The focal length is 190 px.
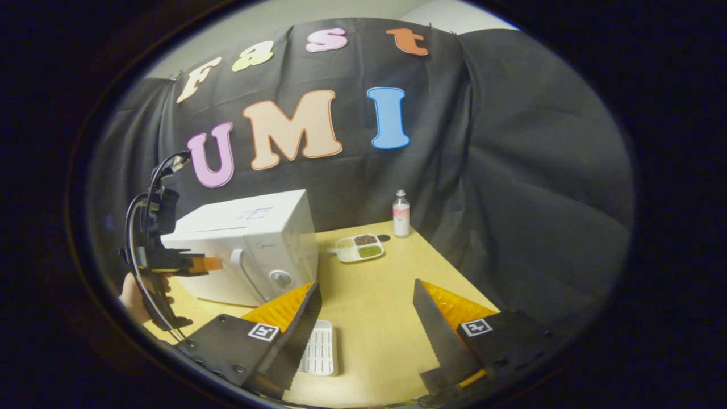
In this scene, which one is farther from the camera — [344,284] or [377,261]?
[377,261]

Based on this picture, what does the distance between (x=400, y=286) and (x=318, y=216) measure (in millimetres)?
462

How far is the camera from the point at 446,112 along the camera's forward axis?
25.04 inches

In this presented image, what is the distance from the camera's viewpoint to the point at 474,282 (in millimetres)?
766

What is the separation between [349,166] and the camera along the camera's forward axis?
68.5 centimetres

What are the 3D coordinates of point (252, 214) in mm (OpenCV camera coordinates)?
(-255, 14, 362)

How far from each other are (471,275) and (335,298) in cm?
77.2

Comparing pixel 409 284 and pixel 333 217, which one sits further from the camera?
pixel 333 217

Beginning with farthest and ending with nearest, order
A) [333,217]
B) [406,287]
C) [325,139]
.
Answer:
[333,217] > [325,139] > [406,287]

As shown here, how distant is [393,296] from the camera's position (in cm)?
38.4

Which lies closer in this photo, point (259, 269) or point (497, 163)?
point (259, 269)

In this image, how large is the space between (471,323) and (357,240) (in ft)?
1.921

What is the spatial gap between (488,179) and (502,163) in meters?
0.107

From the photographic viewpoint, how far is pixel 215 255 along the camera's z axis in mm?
265

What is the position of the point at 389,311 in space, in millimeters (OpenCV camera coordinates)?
(58, 256, 341)

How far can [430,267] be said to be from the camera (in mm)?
465

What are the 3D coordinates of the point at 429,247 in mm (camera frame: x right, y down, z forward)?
(215, 144, 557)

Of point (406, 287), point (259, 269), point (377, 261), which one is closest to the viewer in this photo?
point (259, 269)

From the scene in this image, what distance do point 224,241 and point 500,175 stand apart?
2.995ft

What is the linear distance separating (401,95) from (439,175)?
43.7 centimetres

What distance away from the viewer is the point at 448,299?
99 mm

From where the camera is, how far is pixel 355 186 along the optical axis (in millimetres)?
718

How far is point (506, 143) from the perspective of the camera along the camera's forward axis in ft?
1.671
